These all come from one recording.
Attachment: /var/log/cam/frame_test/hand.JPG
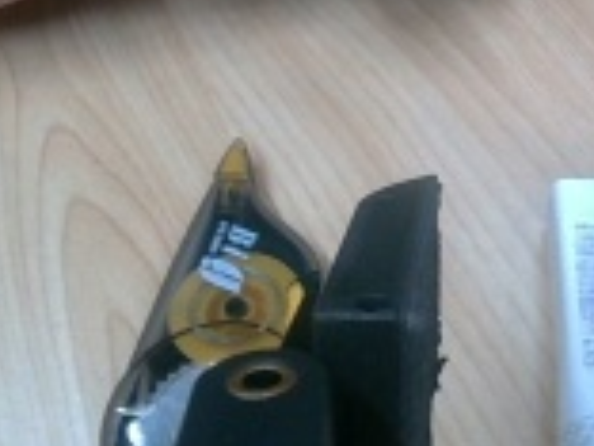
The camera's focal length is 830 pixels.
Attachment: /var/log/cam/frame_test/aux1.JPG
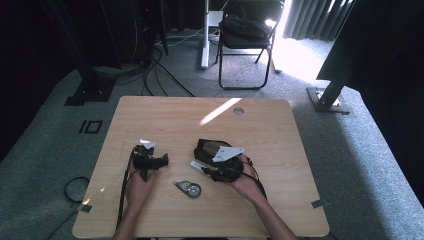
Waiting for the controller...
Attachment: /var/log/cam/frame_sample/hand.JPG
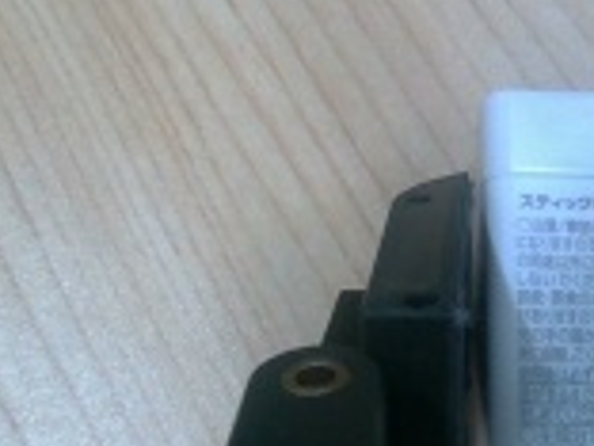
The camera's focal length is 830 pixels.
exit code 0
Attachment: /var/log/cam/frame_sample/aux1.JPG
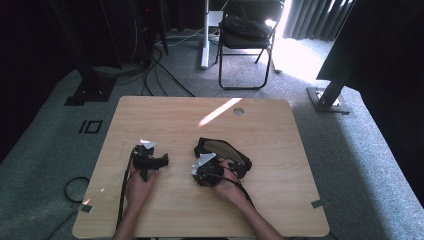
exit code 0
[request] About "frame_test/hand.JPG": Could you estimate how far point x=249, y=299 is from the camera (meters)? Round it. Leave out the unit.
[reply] 0.20
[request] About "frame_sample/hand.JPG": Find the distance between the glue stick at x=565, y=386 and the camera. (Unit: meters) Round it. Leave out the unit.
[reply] 0.08
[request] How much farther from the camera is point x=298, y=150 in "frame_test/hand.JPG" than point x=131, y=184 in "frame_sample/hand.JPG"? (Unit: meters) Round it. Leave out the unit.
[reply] 0.12
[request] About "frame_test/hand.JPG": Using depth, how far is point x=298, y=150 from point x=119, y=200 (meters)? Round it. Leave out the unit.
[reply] 0.05
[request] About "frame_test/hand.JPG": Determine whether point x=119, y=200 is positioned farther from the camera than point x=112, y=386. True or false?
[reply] true
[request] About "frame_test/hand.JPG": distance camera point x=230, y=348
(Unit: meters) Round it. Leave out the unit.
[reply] 0.19
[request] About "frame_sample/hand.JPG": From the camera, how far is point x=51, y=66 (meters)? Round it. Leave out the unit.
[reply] 0.13
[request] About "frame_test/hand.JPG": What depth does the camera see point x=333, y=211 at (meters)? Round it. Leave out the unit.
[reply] 0.23
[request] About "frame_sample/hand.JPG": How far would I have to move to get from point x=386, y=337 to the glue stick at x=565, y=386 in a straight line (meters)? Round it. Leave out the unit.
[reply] 0.02
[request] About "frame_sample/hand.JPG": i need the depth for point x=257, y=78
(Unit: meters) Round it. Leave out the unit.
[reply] 0.13
